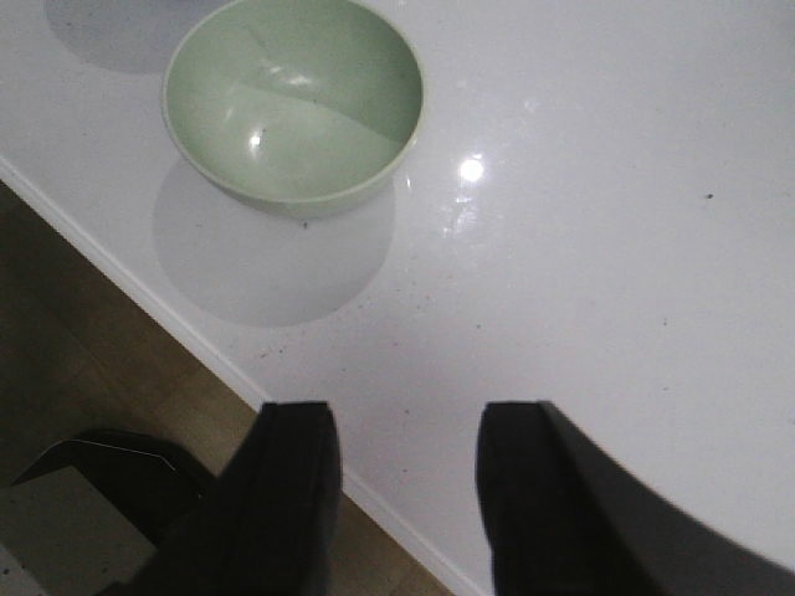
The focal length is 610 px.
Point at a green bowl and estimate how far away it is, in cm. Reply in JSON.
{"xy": [293, 96], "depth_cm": 36.7}
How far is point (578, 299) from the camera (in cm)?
34.7
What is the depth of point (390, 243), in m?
0.351
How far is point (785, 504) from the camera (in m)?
0.313
